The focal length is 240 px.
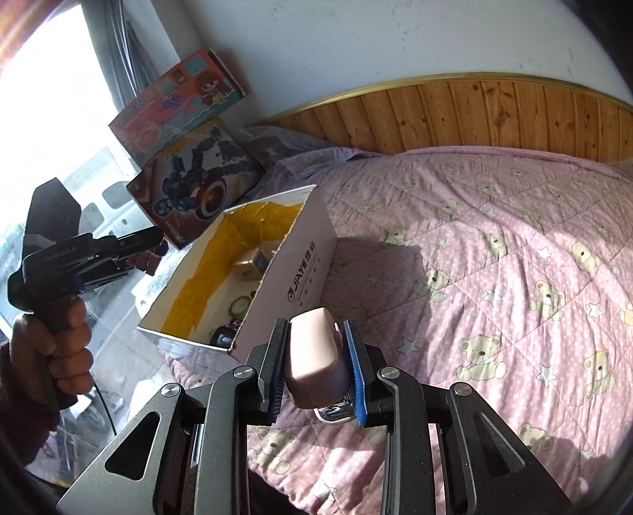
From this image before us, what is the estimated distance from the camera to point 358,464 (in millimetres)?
183

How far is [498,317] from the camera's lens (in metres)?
0.235

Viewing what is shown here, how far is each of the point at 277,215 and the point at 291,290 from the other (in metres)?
0.224

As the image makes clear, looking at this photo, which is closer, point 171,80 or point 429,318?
point 429,318

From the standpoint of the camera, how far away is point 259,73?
72.6 centimetres

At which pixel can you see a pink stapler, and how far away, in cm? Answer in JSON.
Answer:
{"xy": [313, 357], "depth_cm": 9.3}

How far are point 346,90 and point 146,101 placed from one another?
764 mm

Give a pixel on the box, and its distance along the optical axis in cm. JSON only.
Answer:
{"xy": [301, 277], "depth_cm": 33.2}

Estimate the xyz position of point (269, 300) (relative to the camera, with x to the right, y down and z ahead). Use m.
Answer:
(-0.049, 0.042, 0.265)

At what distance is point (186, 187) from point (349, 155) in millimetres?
592

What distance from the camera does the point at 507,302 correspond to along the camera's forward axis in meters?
0.239

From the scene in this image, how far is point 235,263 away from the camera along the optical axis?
1.582 feet

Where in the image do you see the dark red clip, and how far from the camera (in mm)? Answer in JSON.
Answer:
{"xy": [148, 262], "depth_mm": 215}

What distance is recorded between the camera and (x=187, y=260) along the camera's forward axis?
422 mm

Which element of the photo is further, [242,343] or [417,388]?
[242,343]

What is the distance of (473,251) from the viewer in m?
0.323

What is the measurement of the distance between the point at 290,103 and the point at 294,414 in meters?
0.942

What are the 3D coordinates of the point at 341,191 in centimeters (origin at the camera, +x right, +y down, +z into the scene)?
(7.4, -19.0, 63.8)

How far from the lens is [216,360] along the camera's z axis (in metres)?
0.244

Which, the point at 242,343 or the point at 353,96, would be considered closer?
the point at 242,343
